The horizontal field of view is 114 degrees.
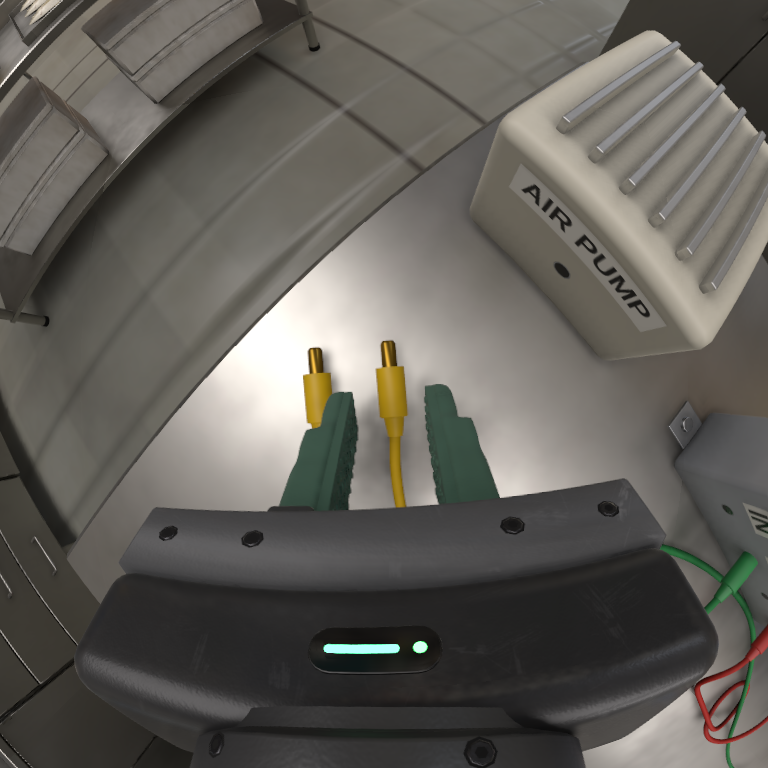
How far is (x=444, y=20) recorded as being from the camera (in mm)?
1051

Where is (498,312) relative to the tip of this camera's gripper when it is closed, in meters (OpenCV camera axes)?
(0.061, -0.050, 0.043)

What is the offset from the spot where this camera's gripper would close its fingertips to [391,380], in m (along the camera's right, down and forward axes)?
(0.001, -0.012, 0.031)

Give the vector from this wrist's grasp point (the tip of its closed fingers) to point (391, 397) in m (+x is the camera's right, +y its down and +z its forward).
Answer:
(0.001, -0.004, 0.031)

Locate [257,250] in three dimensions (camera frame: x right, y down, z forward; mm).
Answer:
(-384, -405, 1083)

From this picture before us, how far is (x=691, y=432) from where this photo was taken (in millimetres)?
196

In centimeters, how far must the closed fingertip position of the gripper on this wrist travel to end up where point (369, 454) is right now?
5.6

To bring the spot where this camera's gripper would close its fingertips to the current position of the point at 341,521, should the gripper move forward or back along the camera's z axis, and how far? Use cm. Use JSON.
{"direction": "back", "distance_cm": 9.1}

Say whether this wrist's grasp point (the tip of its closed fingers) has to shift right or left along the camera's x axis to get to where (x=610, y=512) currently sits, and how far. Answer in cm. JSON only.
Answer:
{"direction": "right", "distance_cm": 4.2}

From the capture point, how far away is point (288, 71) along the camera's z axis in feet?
3.555

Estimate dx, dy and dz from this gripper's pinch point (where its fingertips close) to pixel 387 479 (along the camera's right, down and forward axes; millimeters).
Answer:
(-1, 42, 46)

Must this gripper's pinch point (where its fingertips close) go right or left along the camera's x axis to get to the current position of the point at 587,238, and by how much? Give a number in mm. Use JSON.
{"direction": "right", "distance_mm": 76}

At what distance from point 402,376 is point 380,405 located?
0.019m

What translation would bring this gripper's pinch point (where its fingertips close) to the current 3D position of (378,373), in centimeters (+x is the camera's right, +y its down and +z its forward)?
(-0.6, -1.6, 3.5)

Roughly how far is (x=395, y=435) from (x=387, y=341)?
4.9 cm

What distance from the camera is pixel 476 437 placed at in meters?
0.119

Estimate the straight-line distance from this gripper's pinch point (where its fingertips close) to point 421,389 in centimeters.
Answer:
4.9

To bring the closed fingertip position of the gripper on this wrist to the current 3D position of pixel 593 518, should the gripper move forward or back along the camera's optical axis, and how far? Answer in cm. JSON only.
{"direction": "back", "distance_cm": 9.9}

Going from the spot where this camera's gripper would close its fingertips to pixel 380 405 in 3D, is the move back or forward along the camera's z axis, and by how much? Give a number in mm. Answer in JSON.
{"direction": "forward", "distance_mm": 35}

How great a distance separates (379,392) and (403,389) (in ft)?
0.041
